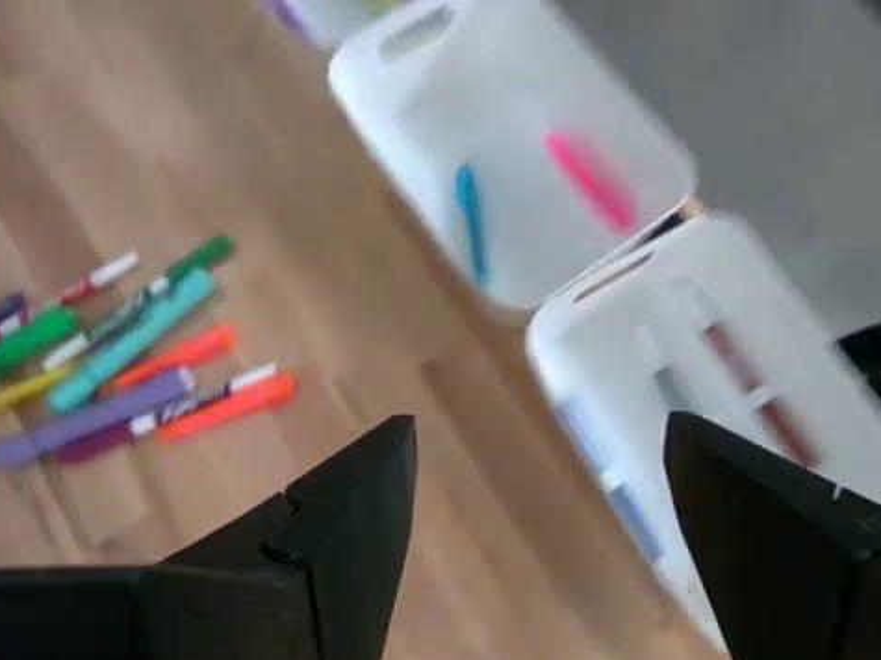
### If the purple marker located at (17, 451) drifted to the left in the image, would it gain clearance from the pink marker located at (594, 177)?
yes

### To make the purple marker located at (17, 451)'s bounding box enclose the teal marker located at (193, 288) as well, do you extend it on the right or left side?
right

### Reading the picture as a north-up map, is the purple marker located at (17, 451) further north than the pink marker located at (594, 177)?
no

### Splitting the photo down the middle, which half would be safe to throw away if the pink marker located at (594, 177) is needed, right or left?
left

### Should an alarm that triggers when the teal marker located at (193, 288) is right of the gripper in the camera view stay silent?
yes

